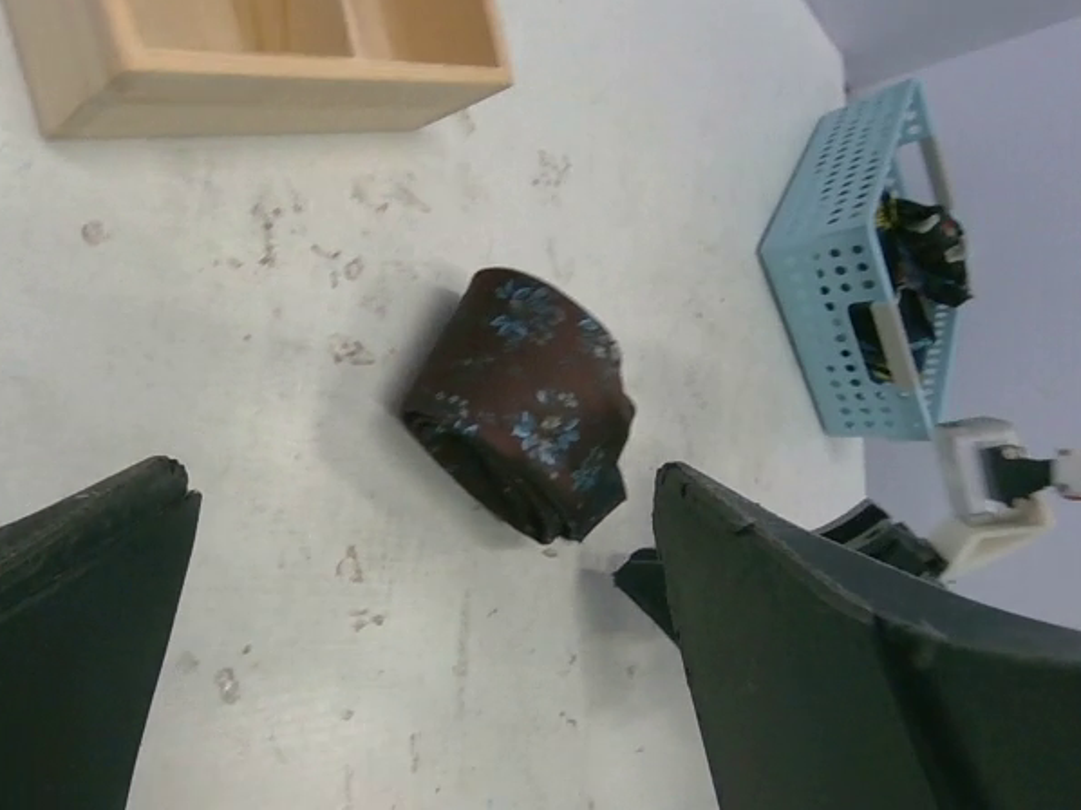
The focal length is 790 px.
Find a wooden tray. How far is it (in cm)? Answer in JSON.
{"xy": [378, 15], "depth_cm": 32.1}
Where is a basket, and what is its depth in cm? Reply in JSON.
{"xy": [819, 250], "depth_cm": 57.3}
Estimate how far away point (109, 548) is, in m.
0.11
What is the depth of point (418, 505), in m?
0.32
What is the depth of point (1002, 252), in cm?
76.1
